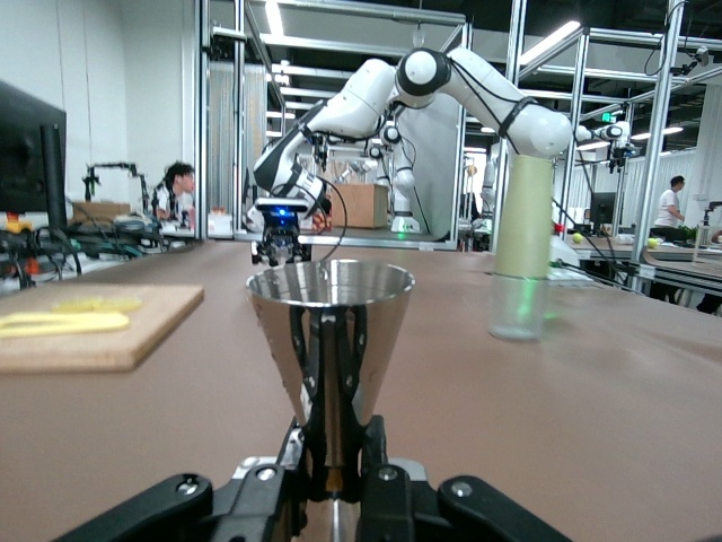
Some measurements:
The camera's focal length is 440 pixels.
- depth reading for the surface at <380, 73>: 1018 mm
- the surface at <390, 84> z-depth: 1031 mm
- the steel jigger near <328, 349> camera range: 111 mm
- the steel jigger near <328, 349> distance from the surface at <613, 348>: 555 mm
